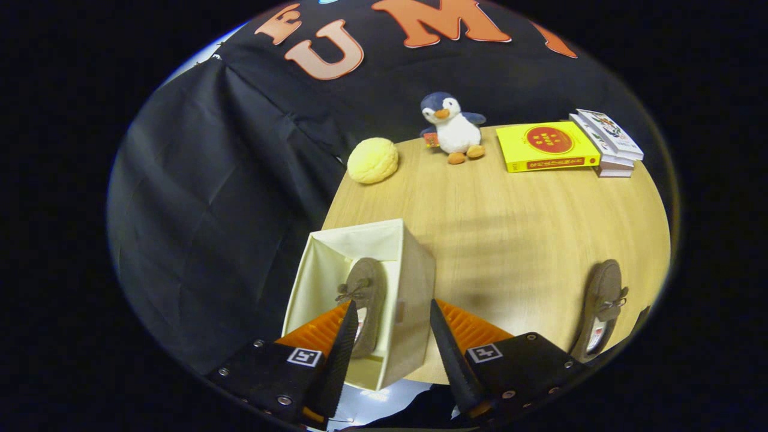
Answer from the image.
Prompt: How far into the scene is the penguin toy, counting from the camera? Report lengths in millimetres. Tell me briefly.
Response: About 437 mm.

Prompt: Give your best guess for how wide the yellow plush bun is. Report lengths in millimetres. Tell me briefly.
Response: Somewhere near 148 mm.

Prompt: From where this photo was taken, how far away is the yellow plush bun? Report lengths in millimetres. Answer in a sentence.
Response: That's 536 mm.

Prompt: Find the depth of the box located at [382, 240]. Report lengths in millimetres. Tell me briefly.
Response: 318 mm, roughly.

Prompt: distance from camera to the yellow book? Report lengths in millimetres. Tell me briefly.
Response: 339 mm or so.

